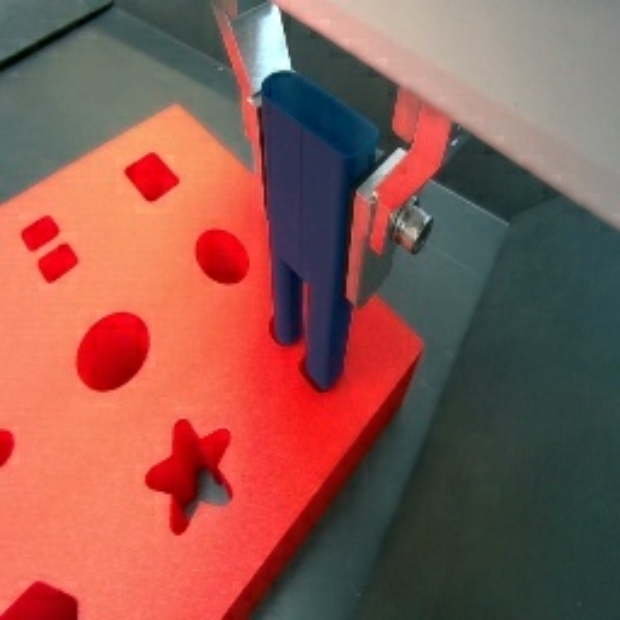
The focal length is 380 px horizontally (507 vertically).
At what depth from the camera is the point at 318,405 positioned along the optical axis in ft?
0.585

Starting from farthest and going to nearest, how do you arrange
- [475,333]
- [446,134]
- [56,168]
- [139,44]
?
[139,44] > [56,168] > [475,333] > [446,134]

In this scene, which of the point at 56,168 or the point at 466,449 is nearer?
the point at 466,449

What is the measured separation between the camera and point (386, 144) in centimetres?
33.8

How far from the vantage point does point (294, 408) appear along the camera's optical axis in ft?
0.583

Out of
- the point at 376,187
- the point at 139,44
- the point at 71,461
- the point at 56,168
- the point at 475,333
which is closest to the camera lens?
the point at 376,187

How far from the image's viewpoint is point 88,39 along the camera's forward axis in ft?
1.401

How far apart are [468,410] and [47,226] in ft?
0.862

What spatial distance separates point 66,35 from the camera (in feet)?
1.420

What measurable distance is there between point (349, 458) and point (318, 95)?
0.126 m

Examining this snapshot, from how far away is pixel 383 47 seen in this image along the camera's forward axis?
0.075 meters

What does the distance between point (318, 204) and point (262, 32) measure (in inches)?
1.88

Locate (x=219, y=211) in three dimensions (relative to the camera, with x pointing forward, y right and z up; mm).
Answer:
(235, -52, 46)

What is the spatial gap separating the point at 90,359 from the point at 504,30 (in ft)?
0.673

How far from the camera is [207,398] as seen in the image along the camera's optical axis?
0.179 m

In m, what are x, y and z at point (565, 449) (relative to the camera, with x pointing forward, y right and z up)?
(0.159, 0.112, -0.044)

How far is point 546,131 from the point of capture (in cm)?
6.2

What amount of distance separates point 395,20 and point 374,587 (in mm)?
180

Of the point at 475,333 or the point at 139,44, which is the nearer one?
the point at 475,333

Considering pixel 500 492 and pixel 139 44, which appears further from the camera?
pixel 139 44

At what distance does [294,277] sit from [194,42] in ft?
1.135

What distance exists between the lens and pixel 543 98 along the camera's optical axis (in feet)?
0.198

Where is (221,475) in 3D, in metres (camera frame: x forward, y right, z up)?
(0.167, -0.036, -0.055)
